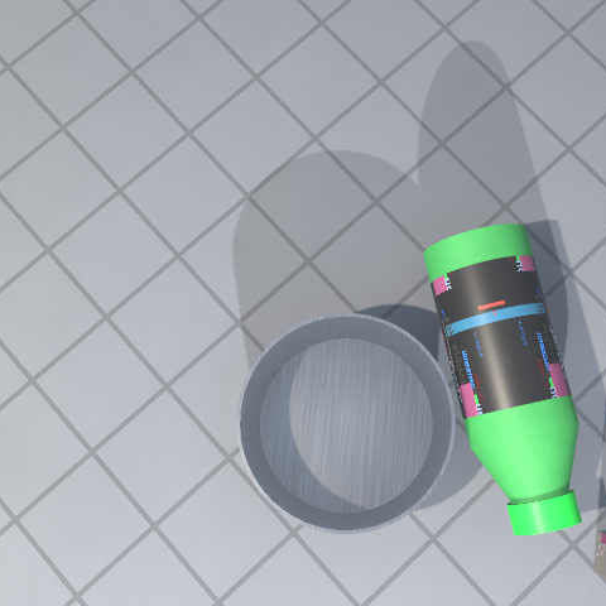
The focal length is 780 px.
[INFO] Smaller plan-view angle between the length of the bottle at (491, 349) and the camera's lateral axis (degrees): 78
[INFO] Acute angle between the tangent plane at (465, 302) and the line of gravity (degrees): 53
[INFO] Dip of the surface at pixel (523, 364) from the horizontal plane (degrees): 5
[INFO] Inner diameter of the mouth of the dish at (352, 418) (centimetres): 9
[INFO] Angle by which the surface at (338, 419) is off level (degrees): 0
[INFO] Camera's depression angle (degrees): 78
